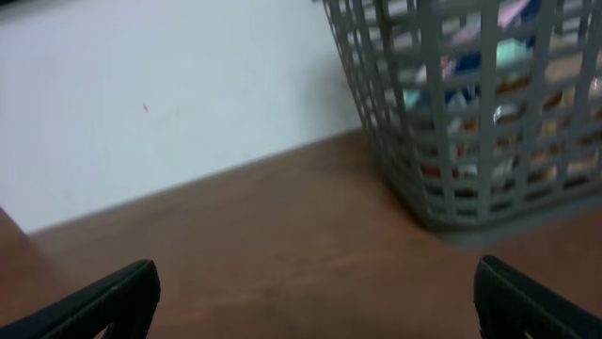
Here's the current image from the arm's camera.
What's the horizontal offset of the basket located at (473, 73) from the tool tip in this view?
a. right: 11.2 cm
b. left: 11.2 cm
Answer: a
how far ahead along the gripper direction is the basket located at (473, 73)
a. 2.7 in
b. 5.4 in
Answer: b
